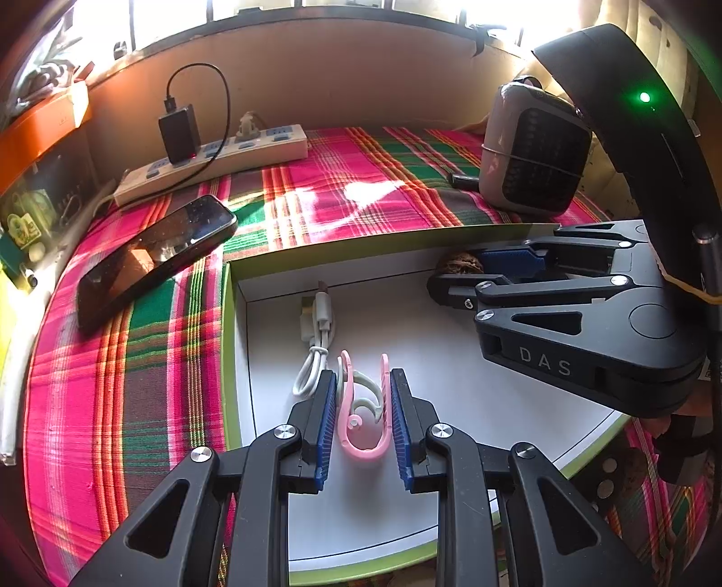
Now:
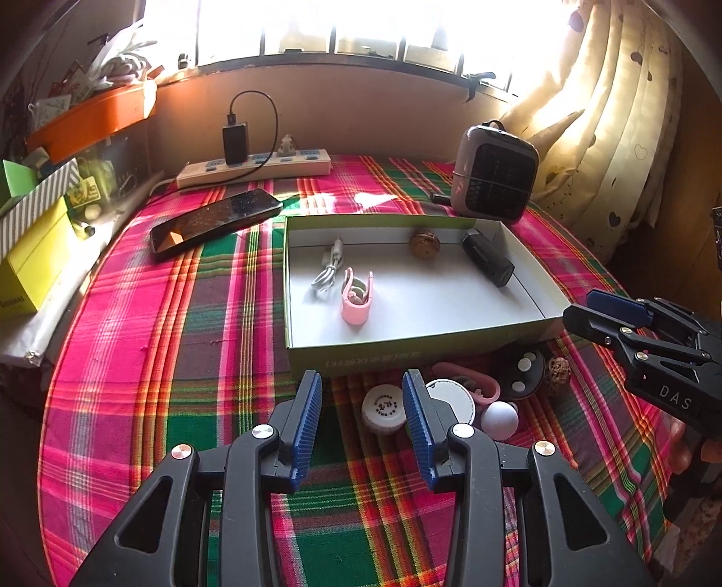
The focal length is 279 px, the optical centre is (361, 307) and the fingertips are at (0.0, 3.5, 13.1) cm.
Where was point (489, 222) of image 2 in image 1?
[546, 227]
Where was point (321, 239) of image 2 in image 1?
[296, 283]
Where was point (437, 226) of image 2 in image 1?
[476, 241]
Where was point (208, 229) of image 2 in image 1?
[139, 277]
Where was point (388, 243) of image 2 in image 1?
[399, 275]
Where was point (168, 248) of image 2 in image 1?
[92, 316]
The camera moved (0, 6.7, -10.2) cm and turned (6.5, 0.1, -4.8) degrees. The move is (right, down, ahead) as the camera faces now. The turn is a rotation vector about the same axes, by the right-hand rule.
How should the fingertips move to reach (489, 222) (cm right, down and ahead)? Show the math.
Match in image 1: (546, 227)
Lens distortion: too large to triangulate
Depth: about 28.1 cm
Right of the camera: about 14.5 cm
Down from the camera: about -9.6 cm
From the fingertips = (right, down, depth) - fingertips = (14.5, -9.6, 28.1) - (0.0, 3.5, 13.1) = (14.5, -13.1, 15.0) cm
Between the fingers? no
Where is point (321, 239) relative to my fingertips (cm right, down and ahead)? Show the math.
Match in image 1: (296, 283)
Lens distortion: small
Corrected for the turn = (296, 283) rotated by (-6.5, -0.1, 4.8) degrees = (297, 309)
Shift in y = 309 - 239 = 70 px
Pixels from centre = 309 - 307 = 2 px
Depth = (focal length * move down - pixels from centre * move ahead) / shift = (279 * 6.7 - 2 * (-10.2)) / 70 = (1869.3 - (-20.4)) / 70 = 1889.7 / 70 = 27.0 cm
Right of the camera: about -3.9 cm
Down from the camera: about -6.8 cm
From the fingertips = (right, down, depth) - fingertips = (-3.9, -6.8, 27.0) - (0.0, 3.5, 13.1) = (-3.9, -10.3, 13.9) cm
Between the fingers? no
